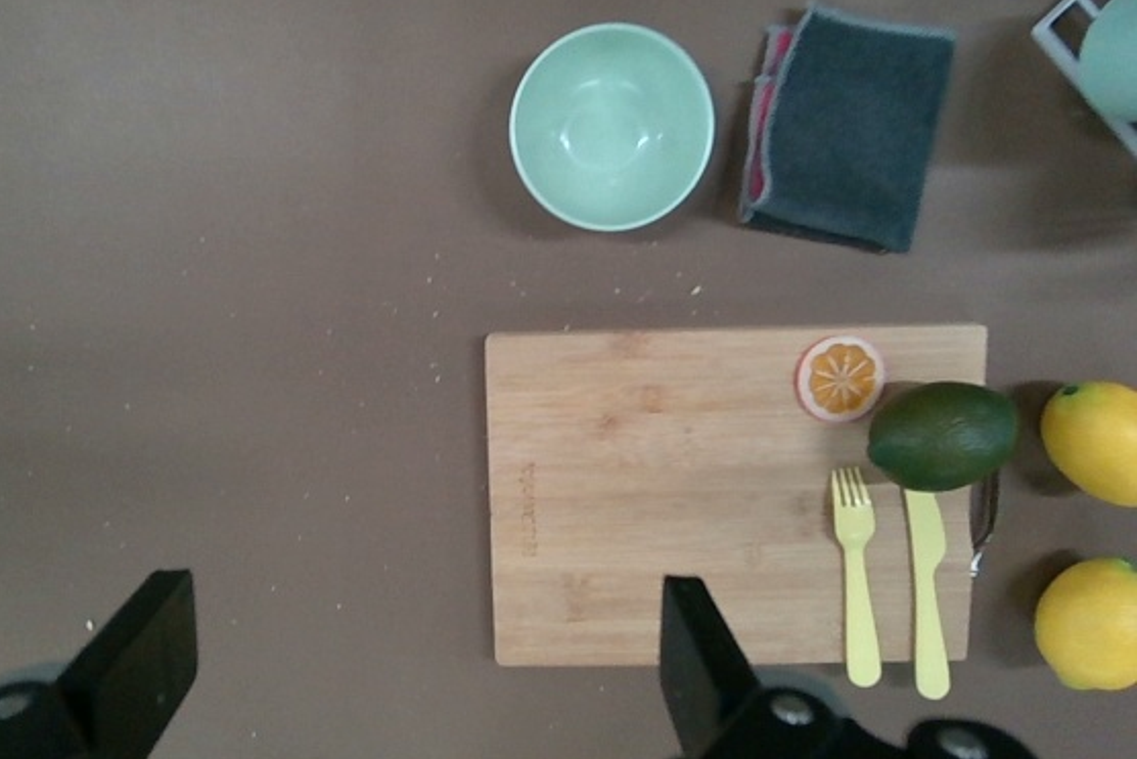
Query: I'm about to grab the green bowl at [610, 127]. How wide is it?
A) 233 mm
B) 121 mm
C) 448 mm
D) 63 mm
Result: B
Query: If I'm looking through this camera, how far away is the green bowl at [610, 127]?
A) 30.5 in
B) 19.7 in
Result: B
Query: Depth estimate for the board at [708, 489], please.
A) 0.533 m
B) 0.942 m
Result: A
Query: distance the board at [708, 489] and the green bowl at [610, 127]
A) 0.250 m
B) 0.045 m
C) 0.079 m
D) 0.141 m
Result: A
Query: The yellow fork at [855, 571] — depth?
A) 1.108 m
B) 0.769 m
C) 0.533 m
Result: C
